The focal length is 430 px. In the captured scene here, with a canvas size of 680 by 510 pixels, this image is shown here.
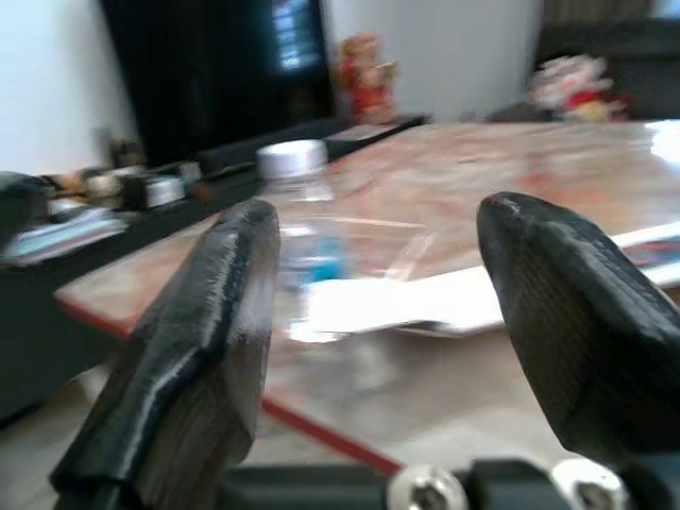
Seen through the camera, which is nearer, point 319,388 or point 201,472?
point 201,472

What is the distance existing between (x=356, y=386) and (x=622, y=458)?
200 mm

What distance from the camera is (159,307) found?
6.1cm

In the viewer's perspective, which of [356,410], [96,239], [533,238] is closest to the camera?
[533,238]

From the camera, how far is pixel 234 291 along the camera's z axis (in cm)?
6.2

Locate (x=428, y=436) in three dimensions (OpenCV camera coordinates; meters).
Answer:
(0.045, 0.091, 0.214)

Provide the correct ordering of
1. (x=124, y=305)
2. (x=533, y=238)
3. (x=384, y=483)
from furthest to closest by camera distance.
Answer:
1. (x=124, y=305)
2. (x=533, y=238)
3. (x=384, y=483)

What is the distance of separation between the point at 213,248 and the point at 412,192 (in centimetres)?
53.0

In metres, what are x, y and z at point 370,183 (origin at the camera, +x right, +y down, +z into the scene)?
(0.047, -0.109, 0.656)

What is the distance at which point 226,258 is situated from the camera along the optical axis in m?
0.066

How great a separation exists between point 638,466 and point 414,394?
193mm

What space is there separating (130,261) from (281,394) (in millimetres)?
328

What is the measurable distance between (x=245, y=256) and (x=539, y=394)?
0.056 meters

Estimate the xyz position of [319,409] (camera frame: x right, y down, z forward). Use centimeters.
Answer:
(-1.1, 8.7, 24.1)

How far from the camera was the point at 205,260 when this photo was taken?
0.066 metres

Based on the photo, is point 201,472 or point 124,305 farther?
point 124,305

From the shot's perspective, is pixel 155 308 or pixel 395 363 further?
pixel 395 363

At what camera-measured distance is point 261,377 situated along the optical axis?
75mm

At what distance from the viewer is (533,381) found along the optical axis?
7.7cm

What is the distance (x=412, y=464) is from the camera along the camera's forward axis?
20.0cm

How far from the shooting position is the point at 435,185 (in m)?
0.601

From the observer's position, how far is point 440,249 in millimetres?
412
